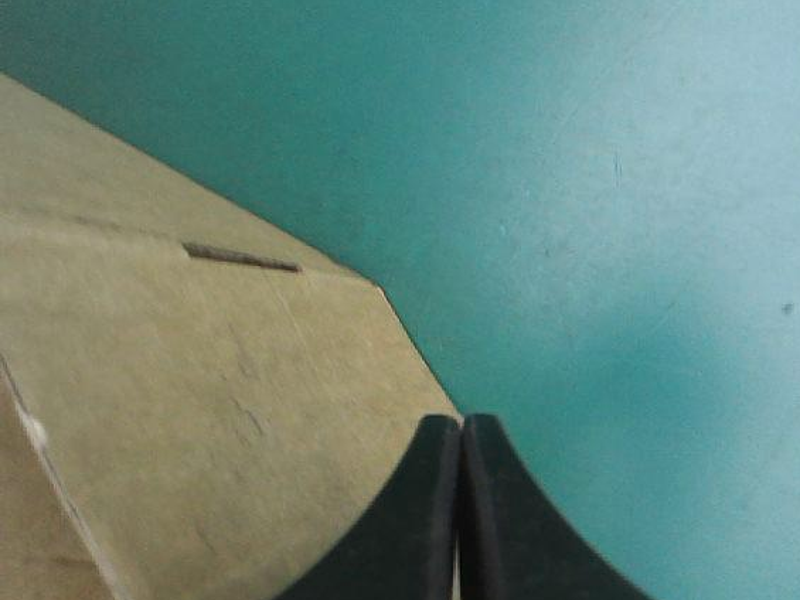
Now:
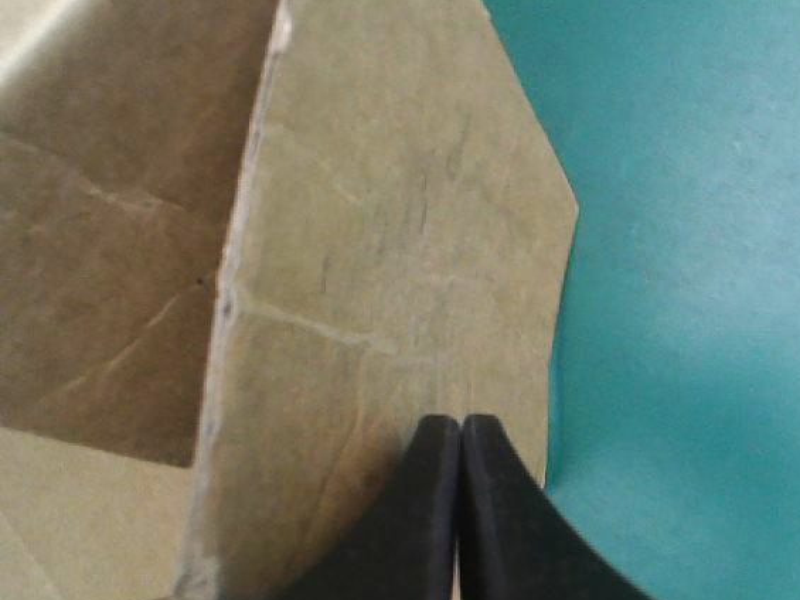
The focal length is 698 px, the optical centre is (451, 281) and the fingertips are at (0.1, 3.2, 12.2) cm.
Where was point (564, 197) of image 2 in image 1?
[364, 294]
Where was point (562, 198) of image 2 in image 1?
[361, 295]
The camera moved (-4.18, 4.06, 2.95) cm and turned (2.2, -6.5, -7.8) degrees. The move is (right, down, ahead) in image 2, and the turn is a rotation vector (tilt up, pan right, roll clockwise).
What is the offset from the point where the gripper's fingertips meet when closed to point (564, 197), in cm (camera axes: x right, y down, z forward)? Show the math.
Match in image 1: (364, 294)
Lens distortion: small
With the camera's turn undone = (364, 294) rotated by (-2.2, 6.5, 7.8) degrees = (441, 314)
Disparity in x = 441 − 564 = -123 px
Pixels from centre = 441 − 451 = -10 px
Depth = (focal length × move right − pixels from centre × move ahead) ÷ disparity = (698 × (-4.18) − (-10) × 2.95) ÷ (-123) = (-2917.64 − (-29.5)) ÷ (-123) = -2888.14 ÷ (-123) = 23.5 cm
Right of the camera = (x − centre x) × depth ÷ focal length = (564 − 451) × 23.5 ÷ 698 = 3.8 cm
Down from the camera = (y − centre y) × depth ÷ focal length = (197 − 281) × 23.5 ÷ 698 = -2.8 cm
Offset = (right, down, depth) − fingertips = (3.8, -2.8, 23.5) − (0.1, 3.2, 12.2) = (3.7, -6.0, 11.3) cm
Would closing now pinch that exact spot? no
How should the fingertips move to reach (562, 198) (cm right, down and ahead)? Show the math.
Match in image 1: (361, 295)
Lens distortion: small
With the camera's turn undone = (361, 295) rotated by (-2.2, 6.5, 7.8) degrees = (438, 315)
Disparity in x = 438 − 562 = -124 px
Pixels from centre = 438 − 451 = -13 px
Depth = (focal length × move right − pixels from centre × move ahead) ÷ disparity = (698 × (-4.18) − (-13) × 2.95) ÷ (-124) = (-2917.64 − (-38.35)) ÷ (-124) = -2879.29 ÷ (-124) = 23.2 cm
Right of the camera = (x − centre x) × depth ÷ focal length = (562 − 451) × 23.2 ÷ 698 = 3.7 cm
Down from the camera = (y − centre y) × depth ÷ focal length = (198 − 281) × 23.2 ÷ 698 = -2.8 cm
Offset = (right, down, depth) − fingertips = (3.7, -2.8, 23.2) − (0.1, 3.2, 12.2) = (3.6, -6.0, 11.0) cm
Would closing now pinch that exact spot? no
